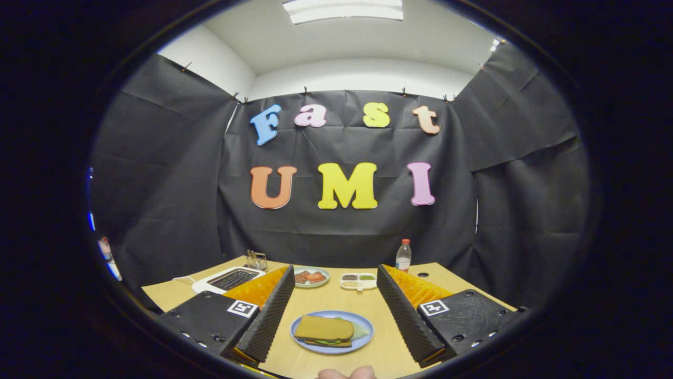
(1) Taking depth into account, what's the distance between point <384, 196> and point <476, 216>? Report lengths in centimetres. A rough figure will do. Don't use digits.
Solution: seventy centimetres
(2) Looking at this photo, what's the depth of the wooden table at pixel <336, 300>? Report lengths in centimetres. A rough figure will do. Don't use digits.
Solution: forty-eight centimetres
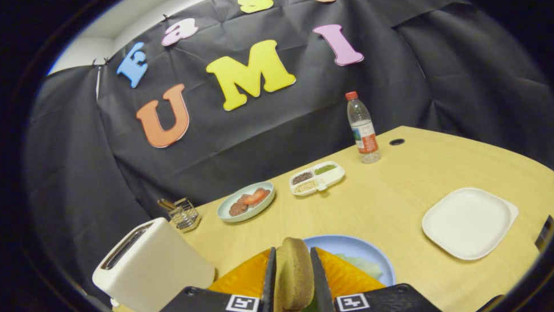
(3) Taking depth into account, what's the distance between the green plate at pixel <227, 208> and the worktop at pixel <411, 182>? Report lengths in centimetres. A rough figure will do. Don't use digits.
Solution: fifty-four centimetres
(4) Looking at this photo, what's the depth of the worktop at pixel <411, 182>? Report lengths in centimetres. A rough figure will do. Don't use digits.
Solution: thirty-one centimetres
